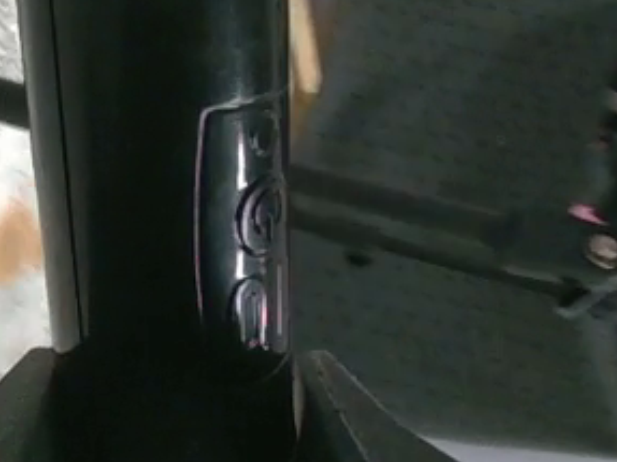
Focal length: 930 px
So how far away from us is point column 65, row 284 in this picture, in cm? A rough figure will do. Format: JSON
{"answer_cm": 12}

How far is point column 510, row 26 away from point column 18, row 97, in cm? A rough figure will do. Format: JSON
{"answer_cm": 58}

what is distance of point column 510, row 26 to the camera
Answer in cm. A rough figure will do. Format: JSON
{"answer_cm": 83}

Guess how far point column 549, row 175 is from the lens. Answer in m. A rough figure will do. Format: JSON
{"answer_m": 0.81}

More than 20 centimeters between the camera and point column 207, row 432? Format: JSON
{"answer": false}

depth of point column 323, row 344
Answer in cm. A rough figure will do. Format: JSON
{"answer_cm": 83}

